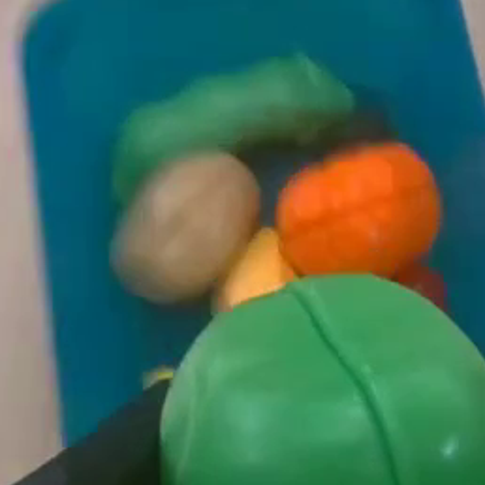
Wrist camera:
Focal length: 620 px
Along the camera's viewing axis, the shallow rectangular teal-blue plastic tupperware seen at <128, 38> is 19.5 cm out.
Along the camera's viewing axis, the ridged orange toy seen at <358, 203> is 18.8 cm out.
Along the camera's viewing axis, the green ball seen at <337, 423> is 7.7 cm out.
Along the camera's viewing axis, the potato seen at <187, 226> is 19.8 cm out.
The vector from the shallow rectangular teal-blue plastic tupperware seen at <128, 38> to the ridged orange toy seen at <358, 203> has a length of 9.0 cm.
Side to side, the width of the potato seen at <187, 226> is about 3.7 cm.
